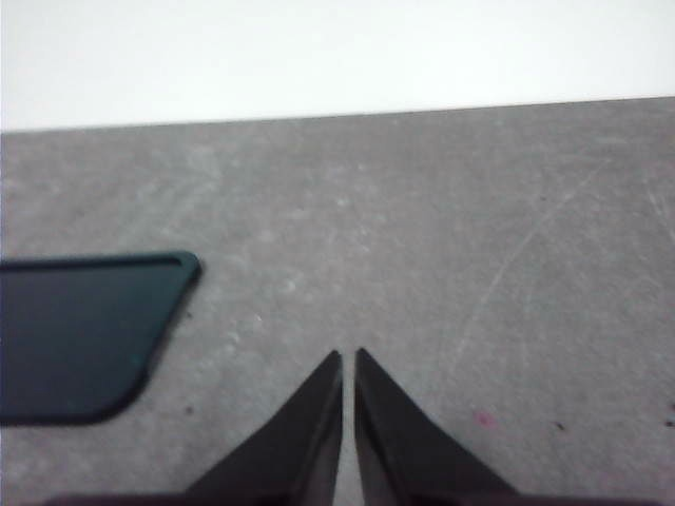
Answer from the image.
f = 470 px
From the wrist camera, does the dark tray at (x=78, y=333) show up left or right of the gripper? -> Easy: left.
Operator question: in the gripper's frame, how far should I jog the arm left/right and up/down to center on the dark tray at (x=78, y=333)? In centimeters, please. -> The gripper should go 18.0 centimeters to the left and 9.6 centimeters down.
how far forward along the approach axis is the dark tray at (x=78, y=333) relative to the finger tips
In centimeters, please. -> Approximately 17.6 centimeters.
